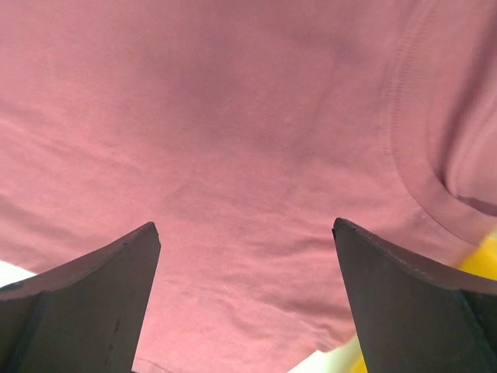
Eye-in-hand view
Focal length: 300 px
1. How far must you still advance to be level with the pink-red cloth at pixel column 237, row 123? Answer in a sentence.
Only counting the approach direction, the pink-red cloth at pixel column 237, row 123 is forward of the fingertip plane by 6.3 centimeters.
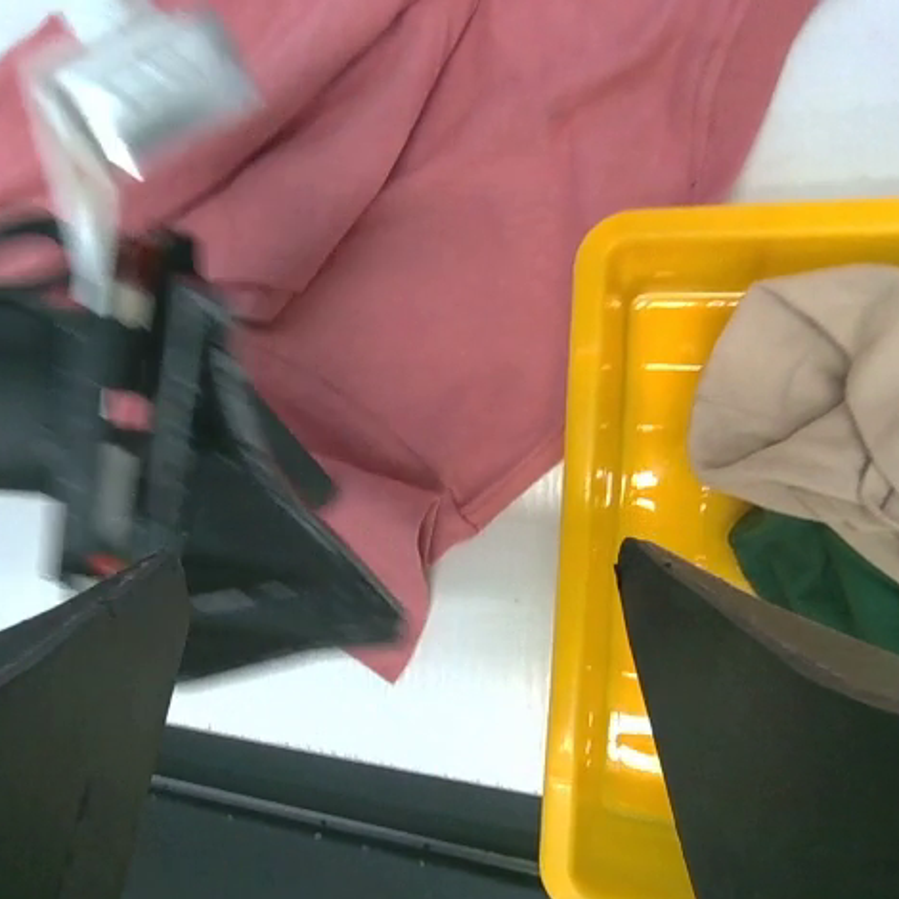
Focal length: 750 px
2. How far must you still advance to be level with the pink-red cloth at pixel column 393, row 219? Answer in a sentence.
Only counting the approach direction, the pink-red cloth at pixel column 393, row 219 is forward of the fingertip plane by 22.7 centimeters.
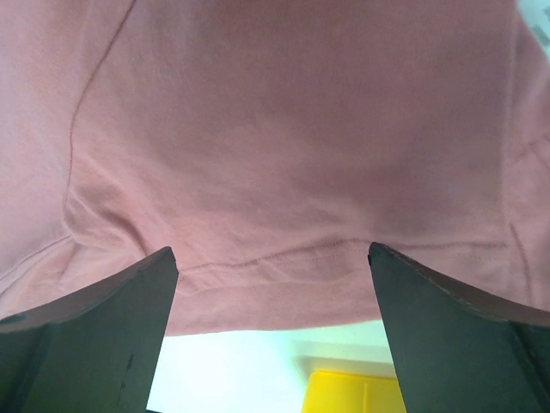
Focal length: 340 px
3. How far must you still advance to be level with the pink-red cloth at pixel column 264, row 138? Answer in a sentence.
Only counting the approach direction, the pink-red cloth at pixel column 264, row 138 is forward of the fingertip plane by 3.5 centimeters.
